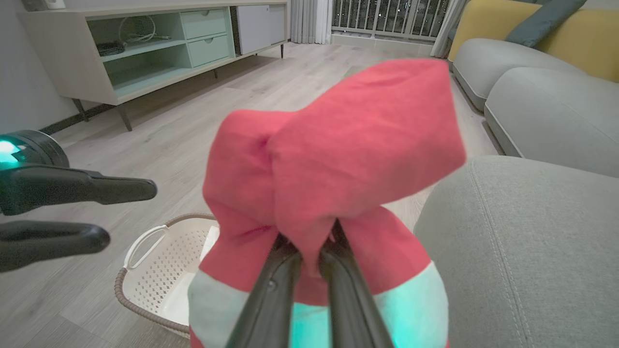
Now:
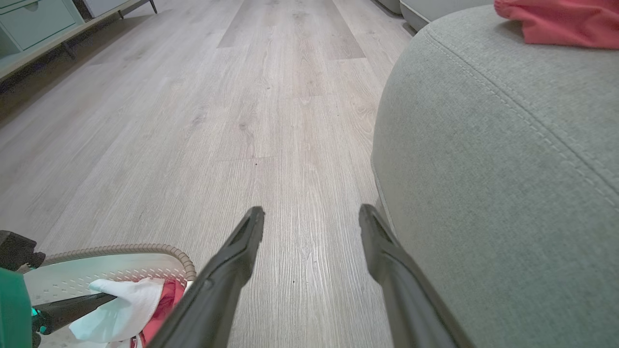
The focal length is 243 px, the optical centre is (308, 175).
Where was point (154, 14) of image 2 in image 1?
[280, 58]
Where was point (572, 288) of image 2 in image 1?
[477, 305]
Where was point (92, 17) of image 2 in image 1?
[240, 54]
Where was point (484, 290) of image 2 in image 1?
[447, 309]
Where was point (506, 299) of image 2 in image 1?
[454, 312]
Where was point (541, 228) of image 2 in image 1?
[475, 279]
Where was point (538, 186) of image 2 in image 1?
[481, 261]
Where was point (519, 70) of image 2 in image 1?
[499, 207]
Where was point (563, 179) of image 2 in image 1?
[490, 261]
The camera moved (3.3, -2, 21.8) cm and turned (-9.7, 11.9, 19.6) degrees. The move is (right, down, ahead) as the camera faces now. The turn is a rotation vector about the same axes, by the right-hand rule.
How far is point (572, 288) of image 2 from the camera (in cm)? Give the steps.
Match in image 1: (477, 305)
Lens distortion: too large to triangulate
Depth ~ 11.5 cm
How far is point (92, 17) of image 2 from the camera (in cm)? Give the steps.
Match in image 1: (240, 54)
Lens distortion: too large to triangulate
Depth ~ 139.0 cm
